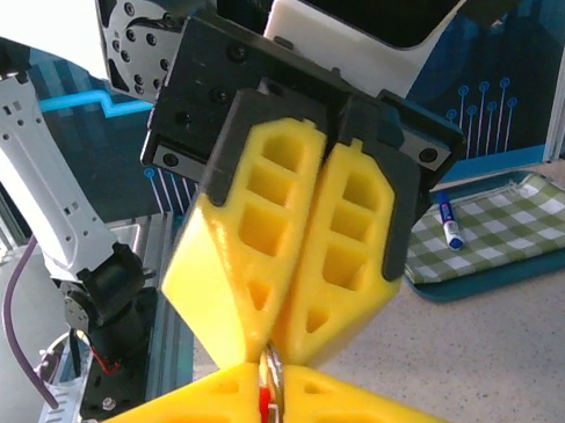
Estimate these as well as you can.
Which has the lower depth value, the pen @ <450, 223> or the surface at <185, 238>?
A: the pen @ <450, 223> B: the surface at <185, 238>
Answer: B
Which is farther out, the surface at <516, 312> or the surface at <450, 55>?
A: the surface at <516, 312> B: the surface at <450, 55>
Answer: B
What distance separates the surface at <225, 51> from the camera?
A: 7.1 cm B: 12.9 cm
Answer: B
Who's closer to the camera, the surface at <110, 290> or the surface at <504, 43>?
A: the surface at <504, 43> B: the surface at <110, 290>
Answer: B
